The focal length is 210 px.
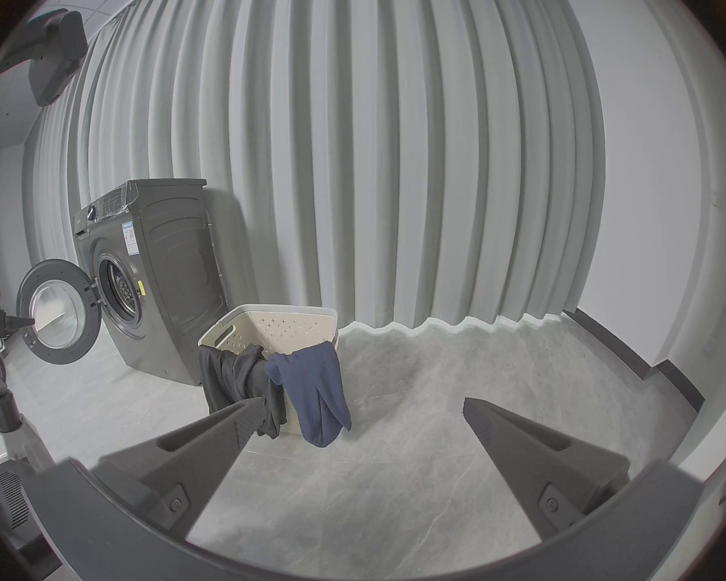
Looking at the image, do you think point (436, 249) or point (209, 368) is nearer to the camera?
point (209, 368)

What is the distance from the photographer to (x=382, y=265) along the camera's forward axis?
1.031m

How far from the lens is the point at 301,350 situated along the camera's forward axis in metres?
0.463

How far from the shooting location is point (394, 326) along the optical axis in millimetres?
1200

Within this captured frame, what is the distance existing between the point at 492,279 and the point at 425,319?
0.432 metres

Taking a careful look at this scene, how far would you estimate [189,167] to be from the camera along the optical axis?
83.9 cm

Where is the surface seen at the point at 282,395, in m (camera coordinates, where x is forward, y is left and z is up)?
(0.487, 0.203, -0.266)

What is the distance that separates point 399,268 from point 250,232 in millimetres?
762

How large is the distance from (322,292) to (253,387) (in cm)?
71.9

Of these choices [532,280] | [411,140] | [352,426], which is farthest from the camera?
[532,280]

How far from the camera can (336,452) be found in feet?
1.839

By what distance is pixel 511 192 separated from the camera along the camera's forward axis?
86.0 cm

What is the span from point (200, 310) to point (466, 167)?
1356 mm

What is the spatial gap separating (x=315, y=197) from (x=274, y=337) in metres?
0.653

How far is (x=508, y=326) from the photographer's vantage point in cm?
116.8

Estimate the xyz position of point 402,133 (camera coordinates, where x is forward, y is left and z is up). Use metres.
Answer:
(0.809, -0.175, 0.692)

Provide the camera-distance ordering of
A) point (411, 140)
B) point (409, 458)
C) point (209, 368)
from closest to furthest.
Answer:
point (209, 368)
point (409, 458)
point (411, 140)

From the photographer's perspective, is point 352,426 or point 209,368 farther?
point 352,426

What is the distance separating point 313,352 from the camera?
45.6cm

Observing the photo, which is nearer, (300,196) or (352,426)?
(352,426)

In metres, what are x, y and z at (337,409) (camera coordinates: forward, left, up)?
(0.458, 0.059, -0.279)

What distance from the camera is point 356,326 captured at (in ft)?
3.935

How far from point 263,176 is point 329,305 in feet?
2.424
